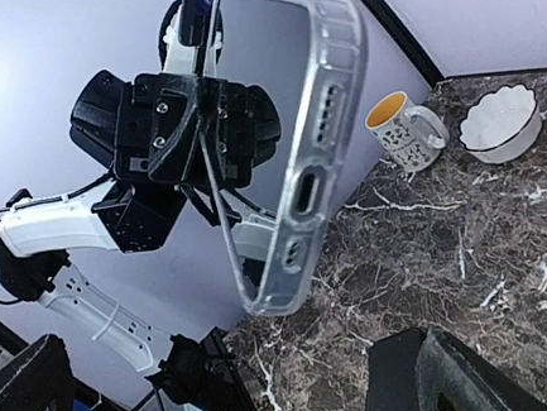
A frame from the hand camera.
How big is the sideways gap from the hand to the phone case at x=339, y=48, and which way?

0.6 in to the right.

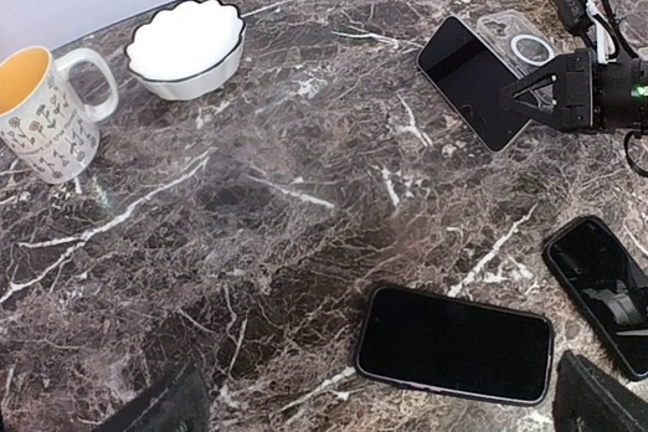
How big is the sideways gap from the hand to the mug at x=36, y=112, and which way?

11.5 in to the left.

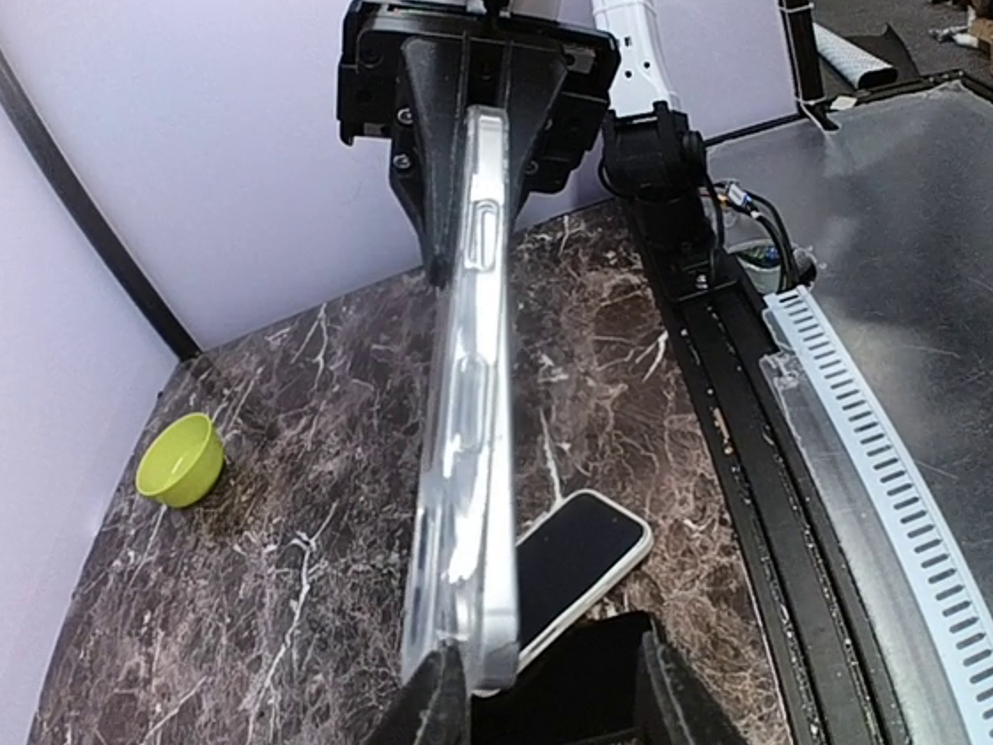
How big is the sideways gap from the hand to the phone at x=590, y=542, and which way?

1.2 in to the right.

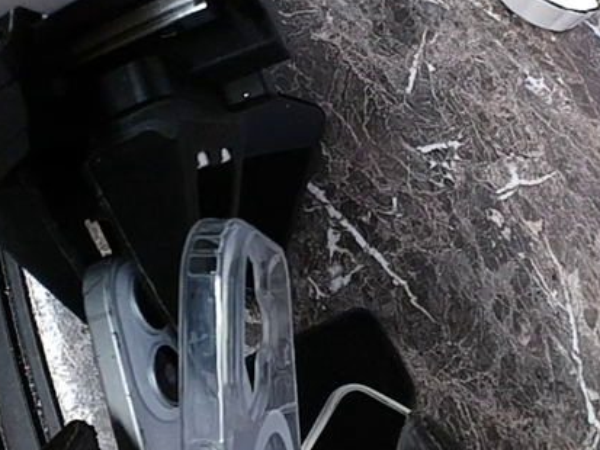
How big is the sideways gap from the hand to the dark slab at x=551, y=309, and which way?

8.6 in to the right.

